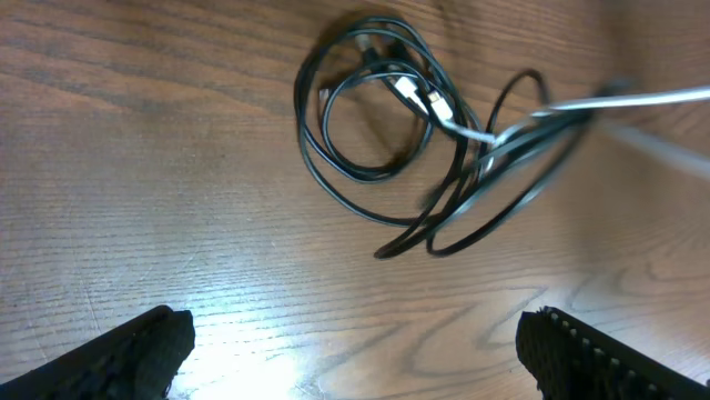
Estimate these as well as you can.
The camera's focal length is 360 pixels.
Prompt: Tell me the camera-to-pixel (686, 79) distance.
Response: 472 millimetres

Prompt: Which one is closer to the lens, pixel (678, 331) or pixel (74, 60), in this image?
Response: pixel (74, 60)

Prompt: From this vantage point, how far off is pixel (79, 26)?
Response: 198 millimetres

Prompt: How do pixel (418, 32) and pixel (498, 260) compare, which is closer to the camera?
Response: pixel (418, 32)

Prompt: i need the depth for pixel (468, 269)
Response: 355 millimetres

